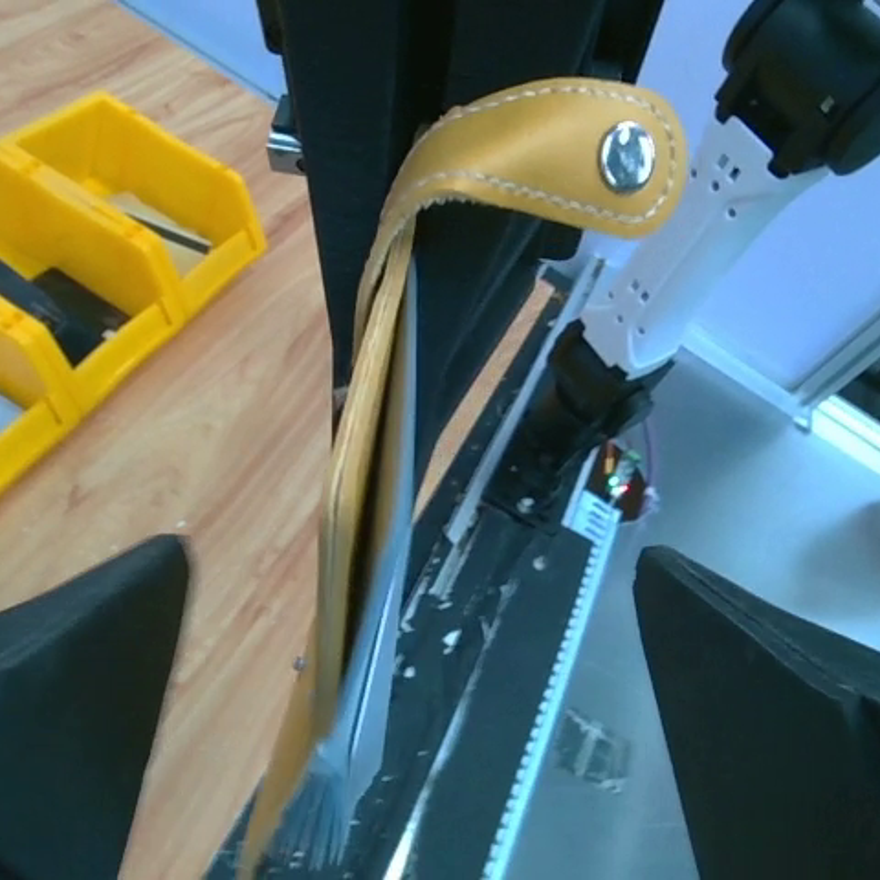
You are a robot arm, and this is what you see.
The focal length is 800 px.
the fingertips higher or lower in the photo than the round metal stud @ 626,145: lower
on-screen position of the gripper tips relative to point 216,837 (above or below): above
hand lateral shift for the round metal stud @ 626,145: 3.2 cm to the right
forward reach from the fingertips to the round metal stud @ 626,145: 2.7 cm
